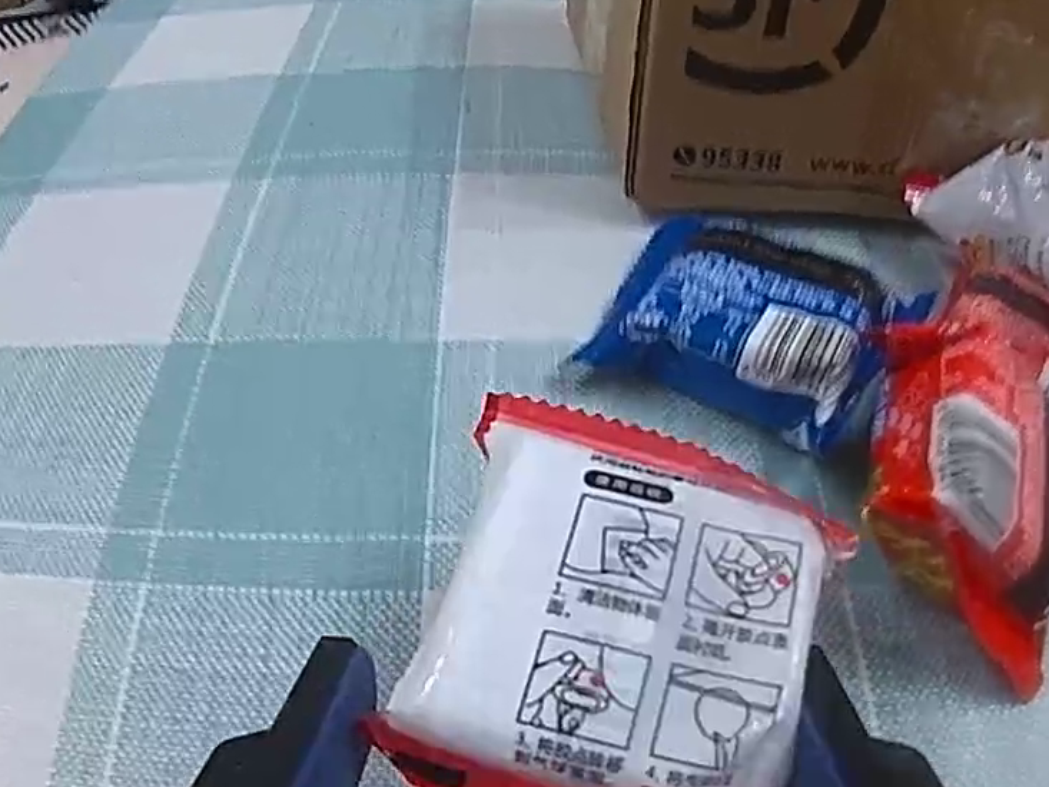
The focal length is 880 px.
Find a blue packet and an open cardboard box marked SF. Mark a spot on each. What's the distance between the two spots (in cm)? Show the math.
Blue packet: pixel (747, 336), depth ≈ 22.8 cm
Open cardboard box marked SF: pixel (883, 36), depth ≈ 24.9 cm
Gap across the image ≈ 11.5 cm
Depth gap = 24.9 - 22.8 = 2.1 cm
Distance = sqrt(gap across the image^2 + depth gap^2) = sqrt(11.5^2 + 2.1^2) = 11.7 cm
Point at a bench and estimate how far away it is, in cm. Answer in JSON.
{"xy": [96, 336], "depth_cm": 25.6}
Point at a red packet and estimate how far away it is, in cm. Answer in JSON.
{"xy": [1005, 472], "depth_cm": 18.6}
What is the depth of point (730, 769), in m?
0.10
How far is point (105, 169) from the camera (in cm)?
31.6
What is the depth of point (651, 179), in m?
0.29
